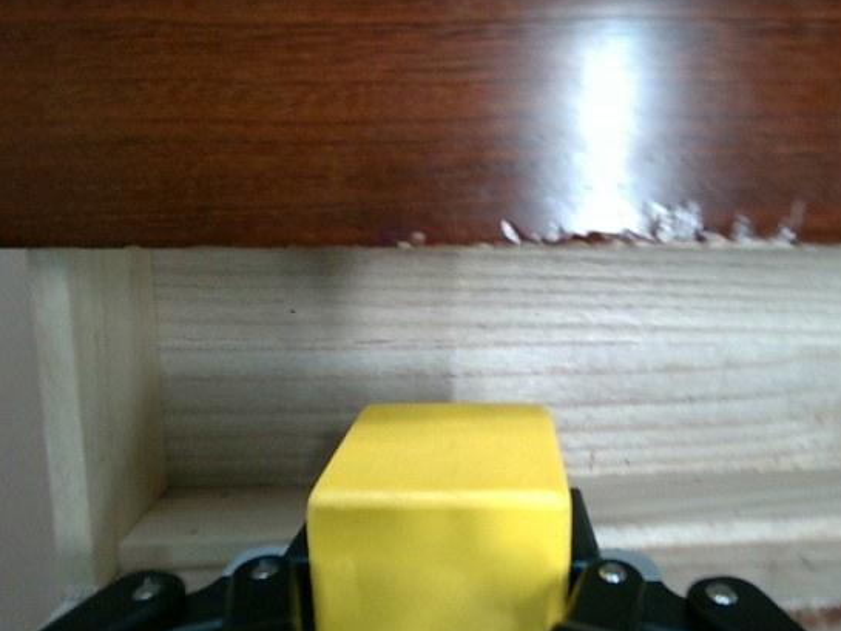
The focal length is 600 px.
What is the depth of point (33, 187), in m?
0.132
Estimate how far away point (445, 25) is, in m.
0.134
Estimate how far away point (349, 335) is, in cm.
22.8
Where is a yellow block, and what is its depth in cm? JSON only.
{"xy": [440, 509], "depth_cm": 11.5}
